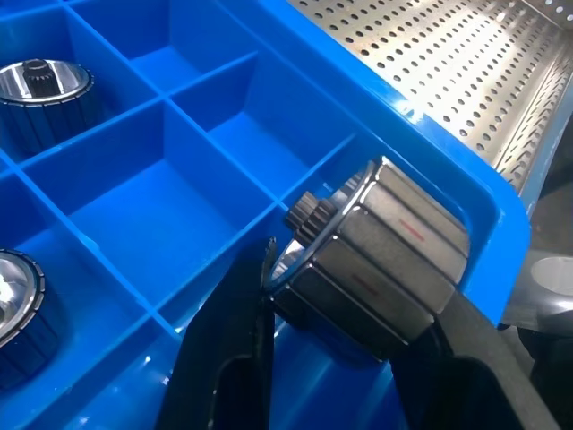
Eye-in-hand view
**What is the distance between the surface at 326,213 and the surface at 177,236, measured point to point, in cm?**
8.1

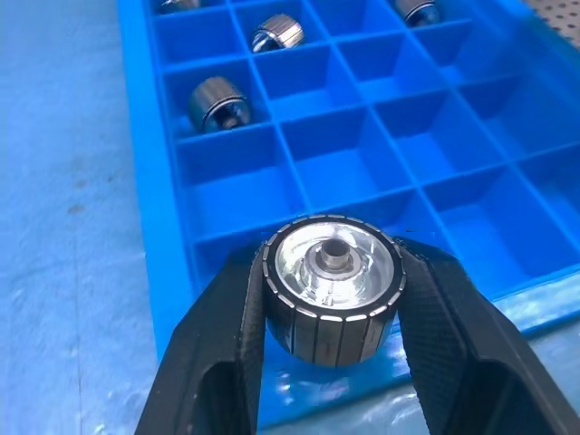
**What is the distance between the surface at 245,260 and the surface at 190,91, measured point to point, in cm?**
15.8

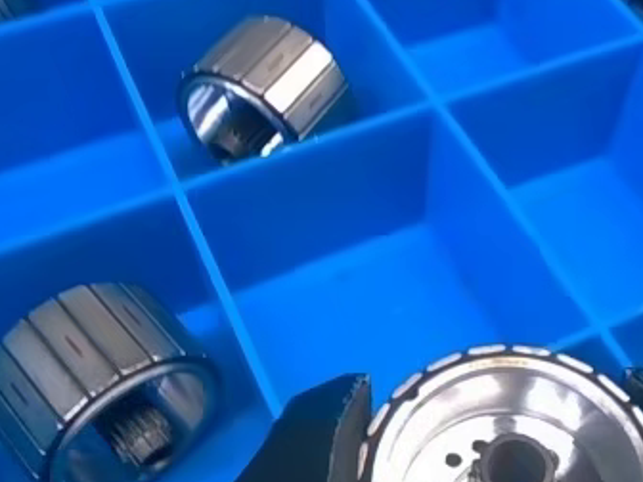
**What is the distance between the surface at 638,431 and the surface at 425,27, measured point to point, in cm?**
14.4

